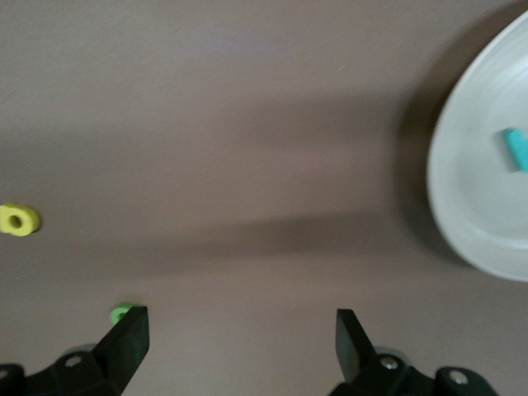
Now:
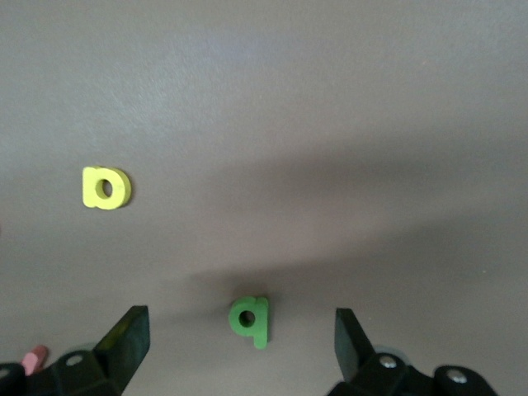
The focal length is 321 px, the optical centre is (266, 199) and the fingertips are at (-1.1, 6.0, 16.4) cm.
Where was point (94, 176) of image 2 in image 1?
[7, 212]
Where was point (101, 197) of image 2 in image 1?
[12, 227]
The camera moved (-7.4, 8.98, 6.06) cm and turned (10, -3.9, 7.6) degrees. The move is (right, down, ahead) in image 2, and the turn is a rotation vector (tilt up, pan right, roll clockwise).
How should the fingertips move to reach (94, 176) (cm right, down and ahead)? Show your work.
Match in image 1: (7, 212)
Lens distortion: small
Without the rotation = (7, 212) rotated by (-10, 3.9, -7.6) degrees = (41, 299)
Shift in y = 299 − 176 = 123 px
Pixels from centre = 299 − 199 = 100 px
Depth = (focal length × move down − pixels from centre × move ahead) / shift = (321 × 8.98 − 100 × 6.06) / 123 = (2882.58 − 606) / 123 = 2276.58 / 123 = 18.5 cm
Right of the camera = (x − centre x) × depth / focal length = (94 − 266) × 18.5 / 321 = -9.9 cm
Down from the camera = (y − centre y) × depth / focal length = (176 − 199) × 18.5 / 321 = -1.3 cm
From the fingertips = (right, down, depth) − fingertips = (-9.9, -1.3, 18.5) − (-1.1, 6.0, 16.4) = (-8.8, -7.3, 2.1) cm
Between the fingers? no
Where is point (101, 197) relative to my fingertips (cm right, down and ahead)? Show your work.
Match in image 1: (12, 227)
Lens distortion: small
Without the rotation = (12, 227) rotated by (-10, 3.9, -7.6) degrees = (46, 314)
Shift in y = 314 − 197 = 117 px
Pixels from centre = 314 − 199 = 115 px
Depth = (focal length × move down − pixels from centre × move ahead) / shift = (321 × 8.98 − 115 × 6.06) / 117 = (2882.58 − 696.9) / 117 = 2185.68 / 117 = 18.7 cm
Right of the camera = (x − centre x) × depth / focal length = (101 − 266) × 18.7 / 321 = -9.6 cm
Down from the camera = (y − centre y) × depth / focal length = (197 − 199) × 18.7 / 321 = -0.1 cm
From the fingertips = (right, down, depth) − fingertips = (-9.6, -0.1, 18.7) − (-1.1, 6.0, 16.4) = (-8.5, -6.1, 2.3) cm
Between the fingers? no
